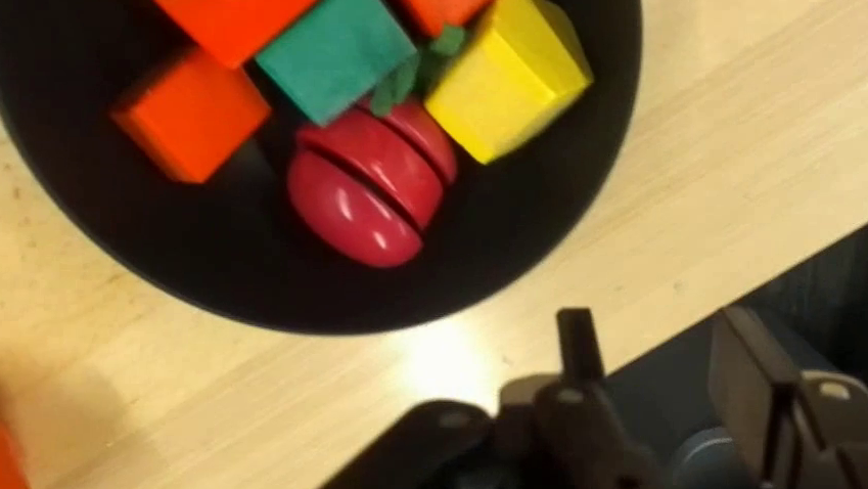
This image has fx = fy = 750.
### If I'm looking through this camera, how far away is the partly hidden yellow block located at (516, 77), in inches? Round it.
9 in

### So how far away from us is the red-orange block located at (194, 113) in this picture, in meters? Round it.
0.22 m

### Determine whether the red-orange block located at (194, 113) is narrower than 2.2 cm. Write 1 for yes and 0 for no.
0

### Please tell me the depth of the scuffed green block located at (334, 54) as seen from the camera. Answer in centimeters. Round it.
22 cm

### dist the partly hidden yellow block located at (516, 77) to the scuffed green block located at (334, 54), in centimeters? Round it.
5 cm

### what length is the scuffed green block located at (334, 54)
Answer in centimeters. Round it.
4 cm

